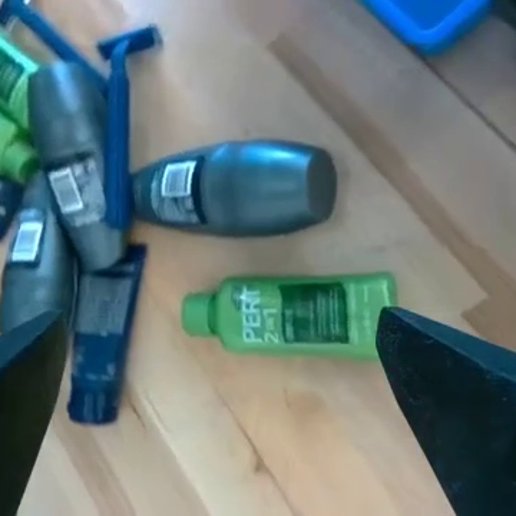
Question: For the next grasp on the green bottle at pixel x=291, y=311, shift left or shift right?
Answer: right

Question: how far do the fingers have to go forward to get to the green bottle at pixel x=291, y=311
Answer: ~8.8 cm

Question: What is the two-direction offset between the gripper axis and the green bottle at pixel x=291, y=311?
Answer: 3.4 cm to the right, then 3.9 cm down

